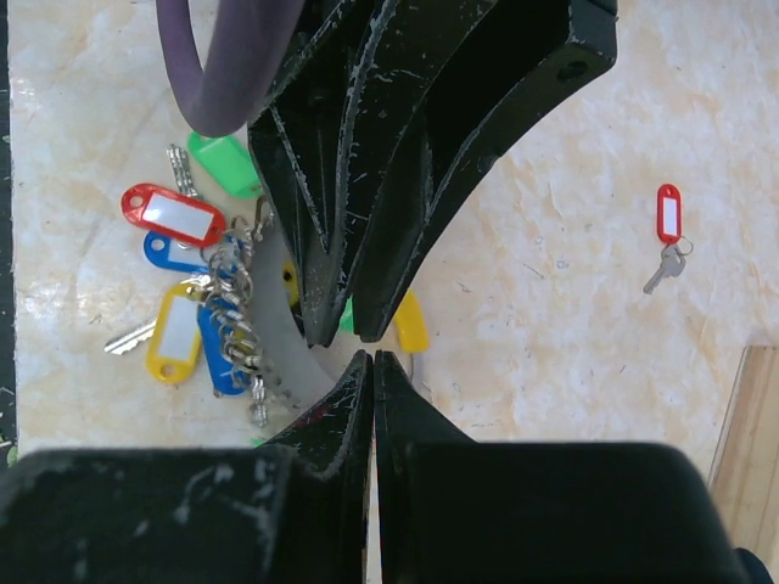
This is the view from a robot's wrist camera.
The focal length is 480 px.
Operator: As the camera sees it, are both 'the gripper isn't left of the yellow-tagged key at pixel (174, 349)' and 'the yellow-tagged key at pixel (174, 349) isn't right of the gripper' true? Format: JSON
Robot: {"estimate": "yes"}
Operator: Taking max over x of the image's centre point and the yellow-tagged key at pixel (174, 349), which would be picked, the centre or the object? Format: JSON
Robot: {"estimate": "the centre"}
